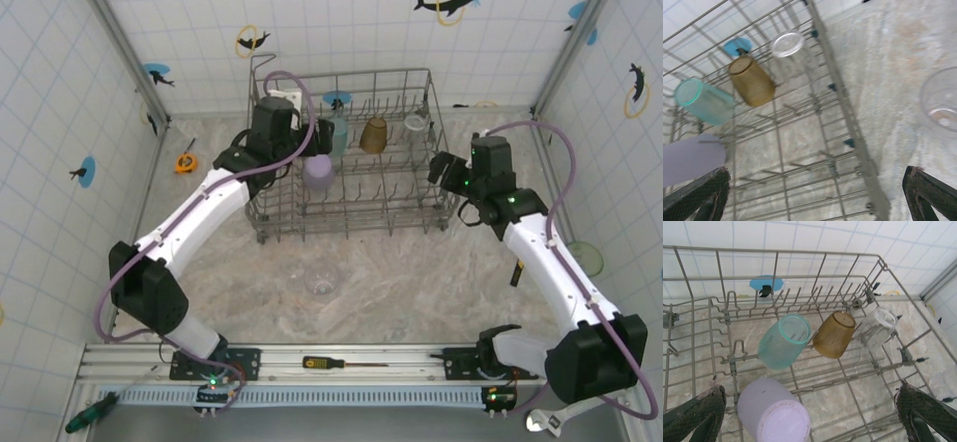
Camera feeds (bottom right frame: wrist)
<question>How far ahead of the fingertips, along the gripper's axis, is the teal cup at pixel <784, 341> in cm? Digits only.</question>
<answer>16.6</answer>
<question>In this image, how far are the gripper's fingertips from the lavender cup at pixel <771, 409> in cm? Digits only.</question>
<answer>11.4</answer>
<question>How much more forward travel do the fingers need to be level with the amber-brown cup at pixel <835, 334> in cm? Digits only.</question>
<answer>22.9</answer>
